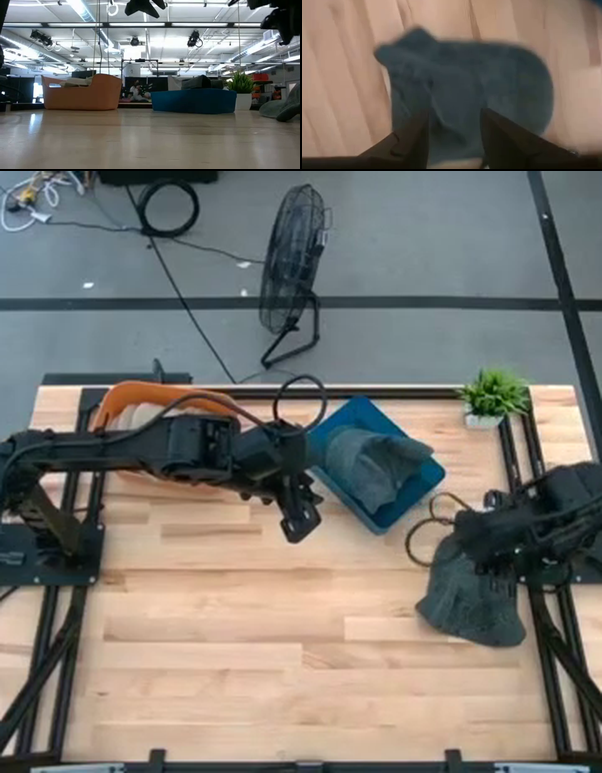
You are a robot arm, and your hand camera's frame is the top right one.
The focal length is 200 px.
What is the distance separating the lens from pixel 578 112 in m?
0.274

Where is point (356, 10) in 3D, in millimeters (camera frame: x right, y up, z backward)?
(-128, 98, -257)

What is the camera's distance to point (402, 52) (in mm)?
226

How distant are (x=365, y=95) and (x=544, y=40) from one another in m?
0.250

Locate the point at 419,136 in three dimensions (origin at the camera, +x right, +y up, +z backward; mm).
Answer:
(-12, -18, -72)

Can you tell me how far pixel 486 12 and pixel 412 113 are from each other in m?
0.160

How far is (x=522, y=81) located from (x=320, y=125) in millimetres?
293

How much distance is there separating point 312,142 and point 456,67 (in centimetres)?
25.6

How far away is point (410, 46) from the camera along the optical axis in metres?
0.233

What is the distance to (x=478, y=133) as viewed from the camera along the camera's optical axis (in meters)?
0.229

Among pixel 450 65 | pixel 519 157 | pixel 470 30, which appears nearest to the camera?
pixel 519 157

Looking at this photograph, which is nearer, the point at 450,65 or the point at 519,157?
the point at 519,157

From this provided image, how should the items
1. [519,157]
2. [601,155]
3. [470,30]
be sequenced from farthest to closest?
[601,155] > [470,30] > [519,157]

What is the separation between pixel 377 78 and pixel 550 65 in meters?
0.230

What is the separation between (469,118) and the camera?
0.747 feet

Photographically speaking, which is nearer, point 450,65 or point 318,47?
point 450,65

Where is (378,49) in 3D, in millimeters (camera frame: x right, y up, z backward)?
(-83, 39, -221)

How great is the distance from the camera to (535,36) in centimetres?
25.7

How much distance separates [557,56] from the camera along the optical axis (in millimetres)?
262

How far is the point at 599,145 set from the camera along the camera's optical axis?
281mm

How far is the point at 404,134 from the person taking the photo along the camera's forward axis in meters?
0.072

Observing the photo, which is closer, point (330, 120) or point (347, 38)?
point (347, 38)

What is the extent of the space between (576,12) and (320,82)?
35.2 cm
